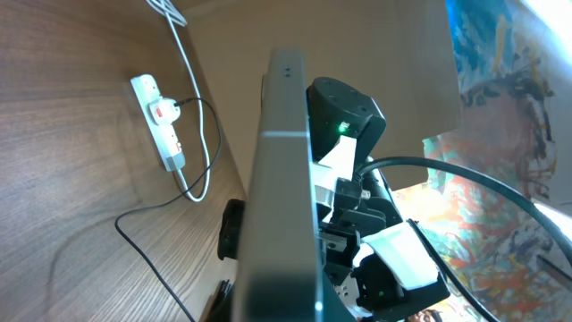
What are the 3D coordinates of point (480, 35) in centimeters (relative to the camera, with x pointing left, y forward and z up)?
(-156.8, 231.8, 102.3)

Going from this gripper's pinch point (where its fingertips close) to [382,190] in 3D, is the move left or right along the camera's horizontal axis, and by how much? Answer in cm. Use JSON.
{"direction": "right", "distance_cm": 9.8}

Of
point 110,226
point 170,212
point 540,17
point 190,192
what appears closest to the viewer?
point 110,226

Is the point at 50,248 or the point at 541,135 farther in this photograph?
the point at 541,135

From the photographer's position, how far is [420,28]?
878 mm

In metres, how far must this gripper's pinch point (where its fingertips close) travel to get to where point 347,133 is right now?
0.152

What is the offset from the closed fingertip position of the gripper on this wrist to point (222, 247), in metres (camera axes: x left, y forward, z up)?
(0.048, 0.129, -0.033)

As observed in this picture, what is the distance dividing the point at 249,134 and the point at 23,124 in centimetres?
70.7

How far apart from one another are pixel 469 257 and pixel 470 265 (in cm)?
8.9

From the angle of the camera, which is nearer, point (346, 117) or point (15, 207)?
point (346, 117)

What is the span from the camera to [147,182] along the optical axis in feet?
1.792

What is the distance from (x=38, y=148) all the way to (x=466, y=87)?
9.321 feet

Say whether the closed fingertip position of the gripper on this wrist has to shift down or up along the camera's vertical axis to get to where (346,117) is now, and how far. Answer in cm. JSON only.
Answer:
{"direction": "up", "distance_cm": 6.7}

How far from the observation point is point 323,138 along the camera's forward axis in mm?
231

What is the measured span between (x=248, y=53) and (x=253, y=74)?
0.069 m

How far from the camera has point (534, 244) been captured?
262.4 cm

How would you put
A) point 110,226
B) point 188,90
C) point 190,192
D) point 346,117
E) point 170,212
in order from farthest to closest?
point 188,90 > point 190,192 > point 170,212 > point 110,226 > point 346,117

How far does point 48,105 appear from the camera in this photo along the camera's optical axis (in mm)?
388

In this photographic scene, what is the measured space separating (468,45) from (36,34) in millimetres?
2794

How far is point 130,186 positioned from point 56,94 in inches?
6.96

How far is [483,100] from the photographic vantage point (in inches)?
96.06

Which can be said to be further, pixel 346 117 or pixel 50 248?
pixel 50 248

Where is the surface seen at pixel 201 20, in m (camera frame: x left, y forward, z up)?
(0.272, 0.922, 0.453)

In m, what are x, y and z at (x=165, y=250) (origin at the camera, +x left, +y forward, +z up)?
(0.230, 0.548, -0.169)

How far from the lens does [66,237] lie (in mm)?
365

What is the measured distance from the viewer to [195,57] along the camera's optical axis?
0.937 meters

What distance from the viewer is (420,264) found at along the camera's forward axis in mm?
356
